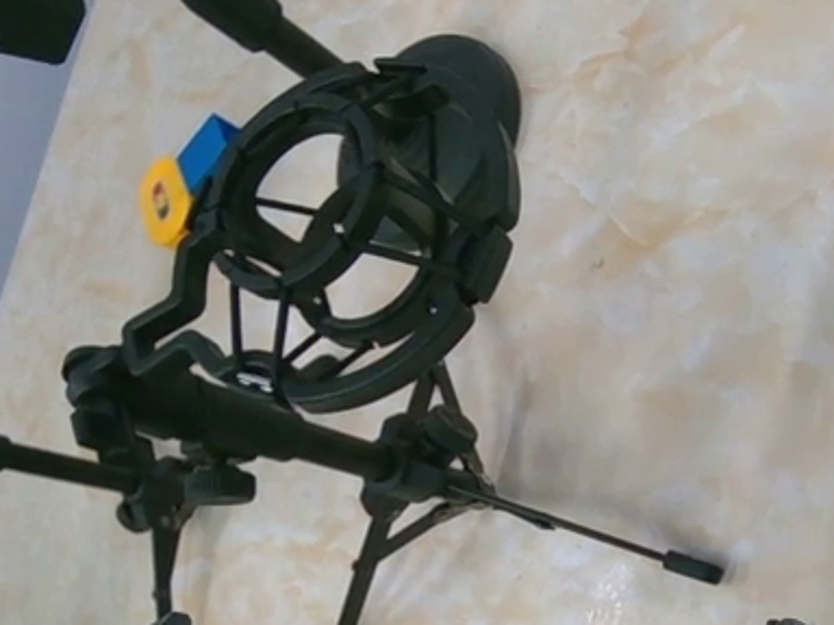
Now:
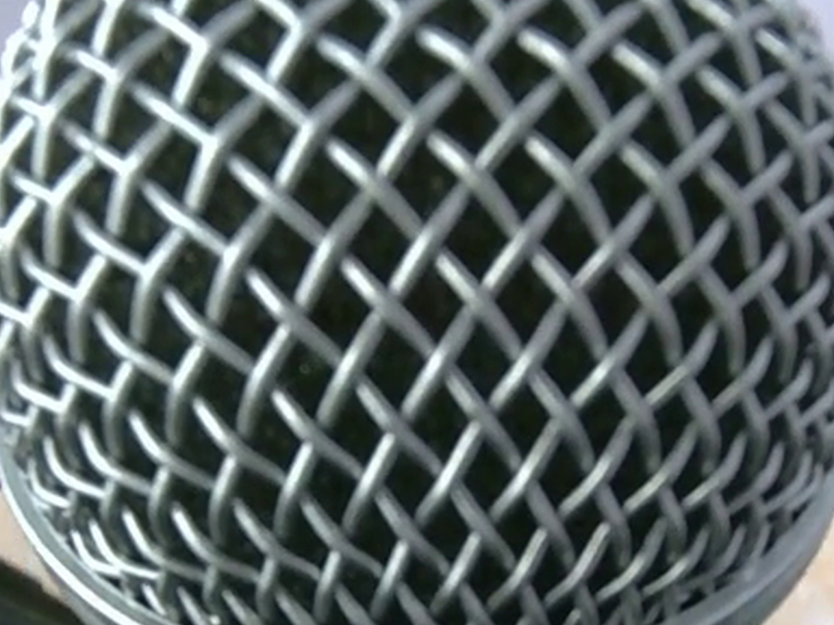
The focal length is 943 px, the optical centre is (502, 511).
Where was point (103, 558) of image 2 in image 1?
moved
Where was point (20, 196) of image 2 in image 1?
moved
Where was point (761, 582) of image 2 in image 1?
moved
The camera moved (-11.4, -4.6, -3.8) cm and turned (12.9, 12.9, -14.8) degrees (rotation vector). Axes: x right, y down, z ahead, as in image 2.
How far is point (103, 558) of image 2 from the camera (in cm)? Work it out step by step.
Same point in image 1: it moved, so can't triangulate
Depth by eye ≈ 6.2 cm
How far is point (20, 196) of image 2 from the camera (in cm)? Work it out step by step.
Same point in image 1: it moved, so can't triangulate
Depth by eye ≈ 5.6 cm
